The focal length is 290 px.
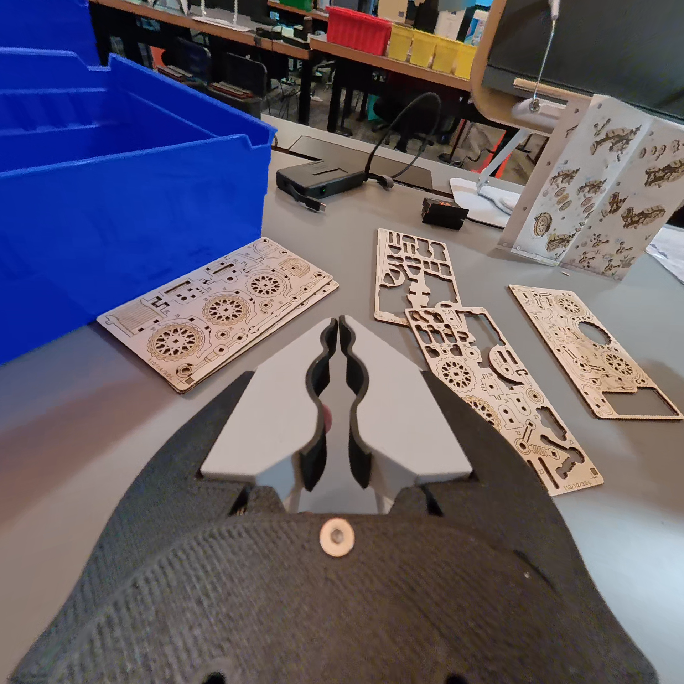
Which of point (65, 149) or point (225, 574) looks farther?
point (65, 149)

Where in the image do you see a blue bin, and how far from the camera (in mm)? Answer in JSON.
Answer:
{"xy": [111, 192], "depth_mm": 160}

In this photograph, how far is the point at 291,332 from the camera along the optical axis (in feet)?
0.756

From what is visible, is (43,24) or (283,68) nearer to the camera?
(43,24)

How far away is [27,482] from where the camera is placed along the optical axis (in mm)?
139

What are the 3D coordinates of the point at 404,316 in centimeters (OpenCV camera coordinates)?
(5.8, -2.4, 26.8)

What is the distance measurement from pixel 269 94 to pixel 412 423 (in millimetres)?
4575

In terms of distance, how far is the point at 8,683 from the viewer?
10.2 cm

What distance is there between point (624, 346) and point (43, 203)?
47.6 centimetres

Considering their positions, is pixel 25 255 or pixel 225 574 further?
pixel 25 255

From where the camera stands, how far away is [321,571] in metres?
0.046

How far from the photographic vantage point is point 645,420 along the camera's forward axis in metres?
0.239

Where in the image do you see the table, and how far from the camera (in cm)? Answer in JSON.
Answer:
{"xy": [92, 425], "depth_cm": 16.1}

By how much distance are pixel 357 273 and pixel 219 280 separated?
13.2 cm

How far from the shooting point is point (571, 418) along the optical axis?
0.745 ft

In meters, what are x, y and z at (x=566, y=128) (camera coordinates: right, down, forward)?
(0.251, -0.239, 0.321)

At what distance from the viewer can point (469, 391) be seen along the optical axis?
0.221 metres

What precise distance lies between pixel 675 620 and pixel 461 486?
21.1 cm

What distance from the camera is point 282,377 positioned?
9.2 cm
